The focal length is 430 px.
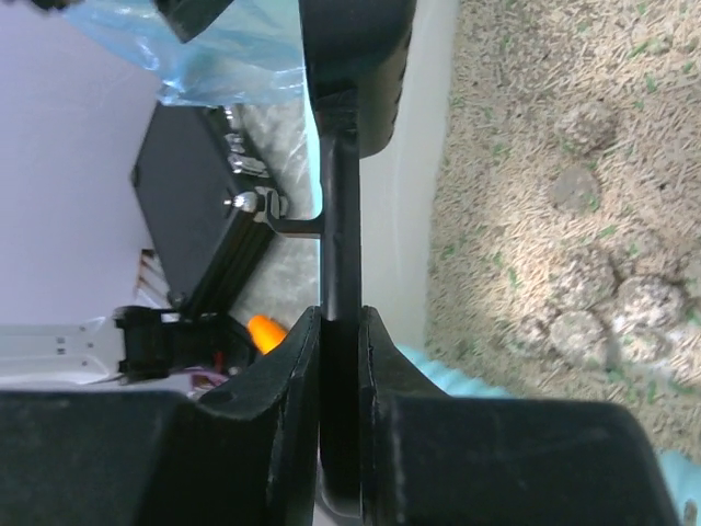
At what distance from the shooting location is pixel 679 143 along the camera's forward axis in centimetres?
23.1

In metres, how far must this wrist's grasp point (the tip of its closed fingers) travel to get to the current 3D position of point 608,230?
0.189

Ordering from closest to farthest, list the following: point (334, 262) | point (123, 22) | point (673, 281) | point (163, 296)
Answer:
point (334, 262)
point (673, 281)
point (123, 22)
point (163, 296)

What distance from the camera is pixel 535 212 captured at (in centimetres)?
28.4

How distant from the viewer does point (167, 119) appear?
1.900 feet

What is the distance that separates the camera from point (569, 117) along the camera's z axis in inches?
9.94

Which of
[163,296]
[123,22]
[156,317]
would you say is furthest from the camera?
[163,296]

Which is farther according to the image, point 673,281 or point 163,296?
point 163,296

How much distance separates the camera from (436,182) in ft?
1.138

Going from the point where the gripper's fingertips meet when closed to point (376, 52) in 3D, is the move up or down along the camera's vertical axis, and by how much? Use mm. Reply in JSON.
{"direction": "up", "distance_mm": 70}

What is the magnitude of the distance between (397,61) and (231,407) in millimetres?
98

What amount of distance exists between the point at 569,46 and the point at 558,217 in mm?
110

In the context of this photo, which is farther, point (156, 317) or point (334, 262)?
point (156, 317)

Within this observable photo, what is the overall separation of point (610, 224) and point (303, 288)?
0.301 meters

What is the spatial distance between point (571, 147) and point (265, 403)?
0.254m

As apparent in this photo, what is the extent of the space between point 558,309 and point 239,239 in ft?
1.095

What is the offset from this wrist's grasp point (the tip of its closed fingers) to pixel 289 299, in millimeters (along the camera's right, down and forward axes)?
(-72, 24, 331)

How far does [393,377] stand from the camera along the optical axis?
0.085 metres

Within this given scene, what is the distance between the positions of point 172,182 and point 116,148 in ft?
0.729

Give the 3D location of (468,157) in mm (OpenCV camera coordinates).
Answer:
(81, -78, 322)

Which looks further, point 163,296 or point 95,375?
point 163,296

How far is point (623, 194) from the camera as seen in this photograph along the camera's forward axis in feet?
0.814

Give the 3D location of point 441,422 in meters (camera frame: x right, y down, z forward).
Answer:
(0.006, 0.012, 0.033)

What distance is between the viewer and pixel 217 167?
0.479 meters

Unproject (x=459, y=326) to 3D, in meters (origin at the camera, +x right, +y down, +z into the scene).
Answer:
(0.076, 0.049, 0.329)

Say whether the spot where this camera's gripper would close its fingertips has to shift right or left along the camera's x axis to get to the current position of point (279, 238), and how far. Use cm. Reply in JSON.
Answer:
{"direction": "left", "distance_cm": 8.6}

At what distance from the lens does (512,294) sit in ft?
0.971
